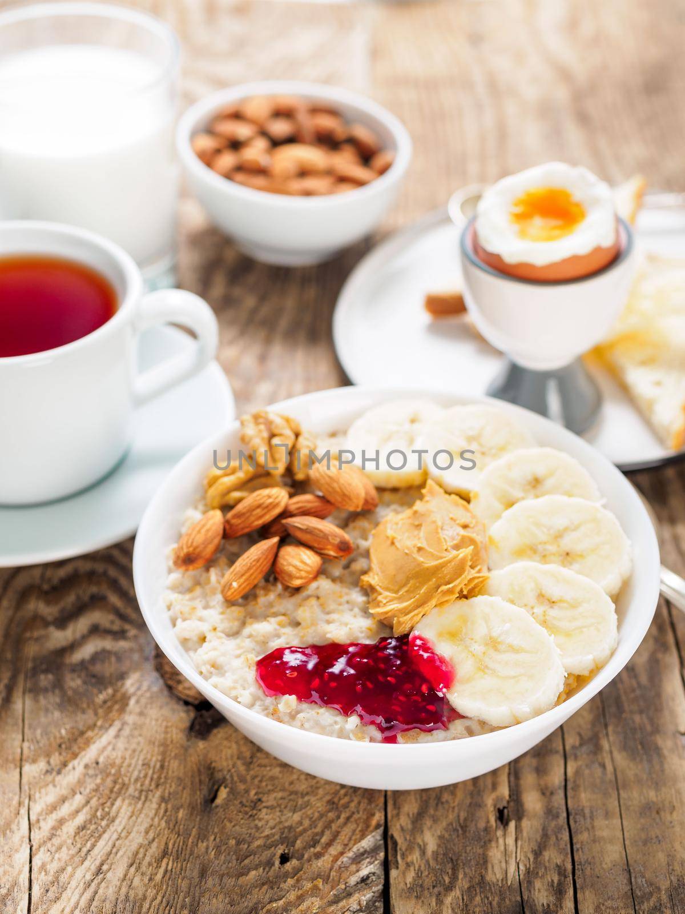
Tell me the distance from the camera to the soft boiled egg located at (546, 224). [cm]
44 cm
The white egg cup located at (546, 329): less than 68 cm from camera?
yes
What distance is there between the banana slice located at (494, 659) and the white bowl of nuts located at (293, 167)? [cm]
25 cm
In three-dimensional space, how far apart are the soft boiled egg located at (546, 224) and the white egg cup located at (546, 329)? [cm]
3 cm
how far away is pixel (292, 466) from the camera in this shot
[cm]
42 cm
Find the distance between the banana slice located at (494, 659) and the camera. [cm]
37 cm
